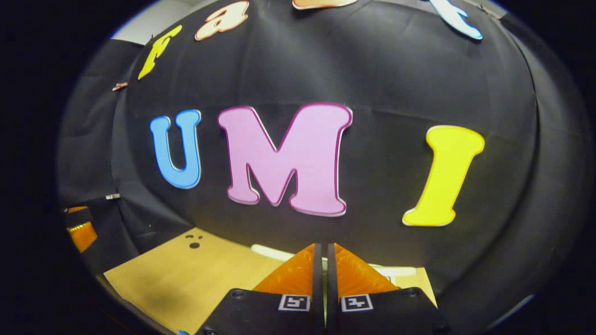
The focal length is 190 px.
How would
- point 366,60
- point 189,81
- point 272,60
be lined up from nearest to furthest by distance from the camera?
point 366,60 → point 272,60 → point 189,81

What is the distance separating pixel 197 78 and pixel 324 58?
0.395 metres

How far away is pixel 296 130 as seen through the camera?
0.393m

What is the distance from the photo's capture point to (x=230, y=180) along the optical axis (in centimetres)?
50.2

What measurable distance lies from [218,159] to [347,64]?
43.2 centimetres

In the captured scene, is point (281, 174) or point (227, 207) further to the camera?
point (227, 207)

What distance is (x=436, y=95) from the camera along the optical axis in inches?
10.63

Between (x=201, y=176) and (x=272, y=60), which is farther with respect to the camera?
(x=201, y=176)

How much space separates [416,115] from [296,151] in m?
0.276

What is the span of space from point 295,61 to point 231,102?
198 mm

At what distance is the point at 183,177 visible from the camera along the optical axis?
55.6 cm

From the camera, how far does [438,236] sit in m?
0.359

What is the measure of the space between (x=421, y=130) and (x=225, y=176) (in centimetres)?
51.8

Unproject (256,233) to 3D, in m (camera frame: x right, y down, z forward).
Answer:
(-0.150, 0.257, 0.588)

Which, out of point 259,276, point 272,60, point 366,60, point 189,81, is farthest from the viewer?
point 259,276

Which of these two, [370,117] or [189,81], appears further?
[189,81]

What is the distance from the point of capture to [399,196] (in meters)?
0.364

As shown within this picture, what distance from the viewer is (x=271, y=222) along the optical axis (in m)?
0.525

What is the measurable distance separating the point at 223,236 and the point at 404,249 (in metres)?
0.720

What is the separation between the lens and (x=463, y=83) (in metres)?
0.231

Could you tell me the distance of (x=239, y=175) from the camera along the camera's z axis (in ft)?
1.584

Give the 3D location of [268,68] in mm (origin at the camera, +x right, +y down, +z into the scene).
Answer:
(-82, -270, 376)

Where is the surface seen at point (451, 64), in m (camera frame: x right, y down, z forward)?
(0.329, -0.272, 0.229)
